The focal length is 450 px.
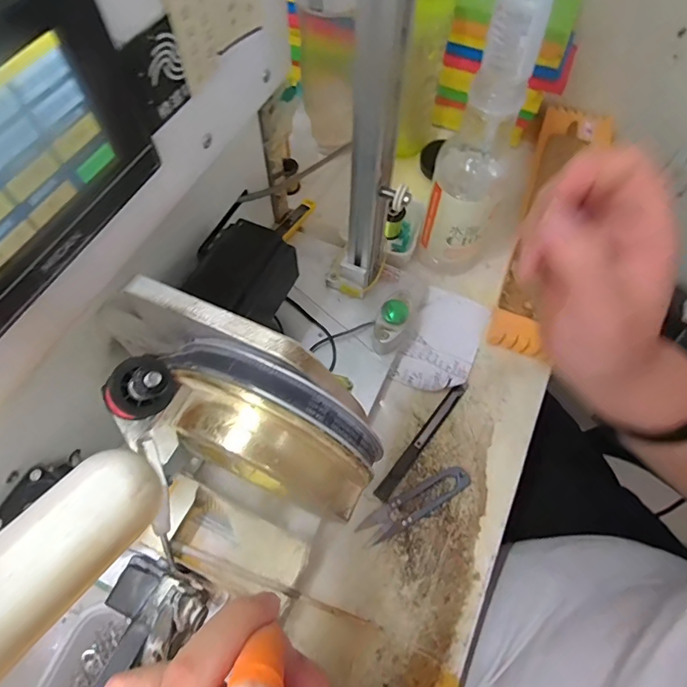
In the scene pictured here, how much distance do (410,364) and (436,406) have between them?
0.046 metres

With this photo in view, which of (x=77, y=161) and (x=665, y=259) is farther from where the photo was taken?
(x=665, y=259)

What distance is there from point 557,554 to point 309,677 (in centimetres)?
29.4

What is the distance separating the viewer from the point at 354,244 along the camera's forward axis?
378 mm

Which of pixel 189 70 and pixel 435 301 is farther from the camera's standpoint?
pixel 435 301

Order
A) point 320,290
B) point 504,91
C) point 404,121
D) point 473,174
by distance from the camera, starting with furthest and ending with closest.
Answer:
point 404,121 → point 320,290 → point 473,174 → point 504,91

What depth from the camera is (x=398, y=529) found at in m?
0.354

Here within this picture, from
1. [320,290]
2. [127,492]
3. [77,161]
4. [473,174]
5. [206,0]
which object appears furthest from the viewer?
[320,290]

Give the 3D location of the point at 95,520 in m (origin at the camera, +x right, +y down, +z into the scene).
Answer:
(-0.061, 0.043, 0.110)

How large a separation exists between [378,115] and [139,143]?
5.49 inches

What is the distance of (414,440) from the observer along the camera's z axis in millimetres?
386

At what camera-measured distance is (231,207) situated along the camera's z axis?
0.375 m

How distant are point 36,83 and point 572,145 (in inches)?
20.52

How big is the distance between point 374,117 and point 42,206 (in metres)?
0.187

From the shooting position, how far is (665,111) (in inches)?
19.72

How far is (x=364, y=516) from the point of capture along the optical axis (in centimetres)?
35.5

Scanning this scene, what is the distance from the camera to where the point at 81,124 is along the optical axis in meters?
0.176

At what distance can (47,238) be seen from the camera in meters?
0.179

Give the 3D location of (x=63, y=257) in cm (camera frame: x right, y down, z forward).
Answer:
(-11.7, -3.6, 18.8)

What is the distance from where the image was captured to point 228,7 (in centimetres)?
22.4

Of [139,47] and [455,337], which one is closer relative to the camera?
[139,47]

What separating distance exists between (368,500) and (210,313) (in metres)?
0.226

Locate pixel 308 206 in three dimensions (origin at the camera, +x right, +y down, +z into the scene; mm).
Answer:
(-37, -143, 468)
